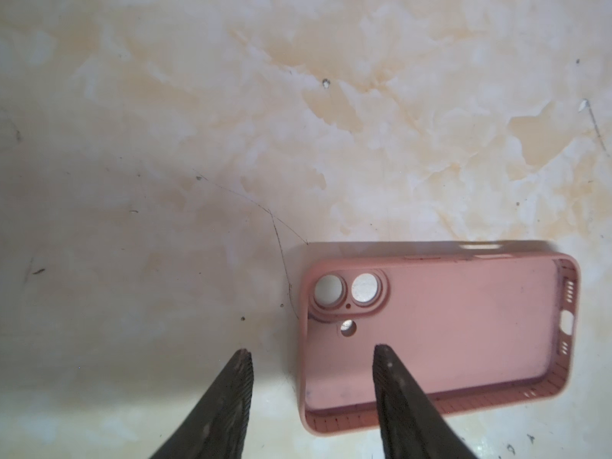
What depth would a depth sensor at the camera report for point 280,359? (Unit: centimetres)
I'd estimate 12.0 cm.
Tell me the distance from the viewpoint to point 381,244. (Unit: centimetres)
12.2 cm or so.
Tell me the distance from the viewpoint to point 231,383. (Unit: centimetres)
The camera is 7.6 cm from point 231,383.
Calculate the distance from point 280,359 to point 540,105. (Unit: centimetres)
17.7 cm or so.
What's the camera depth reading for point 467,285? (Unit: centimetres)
Somewhere near 13.1 cm.
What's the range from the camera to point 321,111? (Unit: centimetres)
11.0 cm.
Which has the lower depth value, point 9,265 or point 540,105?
Point 9,265 is nearer.
